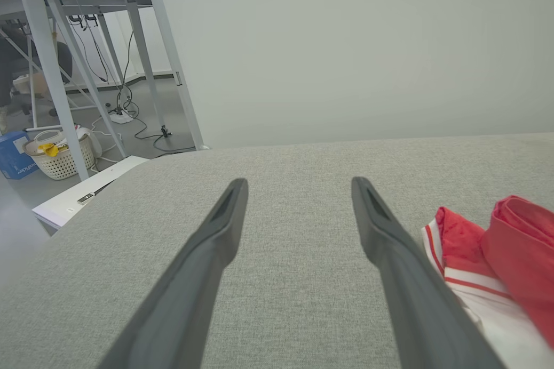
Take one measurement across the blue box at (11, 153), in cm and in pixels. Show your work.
Physical size ≈ 19.4 cm
Edge pixels: (3, 134), (21, 177)
Size in pixels = √((21 − 3)² + (177 − 134)²) = 47 px
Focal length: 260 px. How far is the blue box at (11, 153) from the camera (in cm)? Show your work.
Distance = focal length × physical size / size in pixels = 260 × 19.4 / 47 = 107.3 cm
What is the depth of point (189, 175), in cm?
37.3
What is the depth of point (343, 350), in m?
0.17
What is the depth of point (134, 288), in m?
0.22
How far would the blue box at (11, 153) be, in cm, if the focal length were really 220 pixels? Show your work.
Distance = focal length × physical size / size in pixels = 220 × 19.4 / 47 = 90.8 cm
